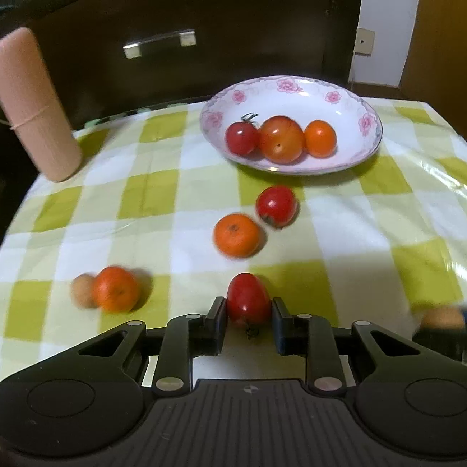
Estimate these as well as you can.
Measured side to side, is the mandarin at pixel [237, 235] larger than 0.06m? Answer: nope
how far apart the orange fruit at pixel [319, 138] and the large orange-red tomato at pixel [282, 139]
A rough figure will do. Answer: 0.04m
Do you think the orange fruit at pixel [319, 138] or the flowered white plate at pixel [323, 97] is closer to the camera? Answer: the orange fruit
checking depth order, the metal handle at pixel [160, 43] or the small red tomato at pixel [241, 138] nearer the camera? Answer: the small red tomato
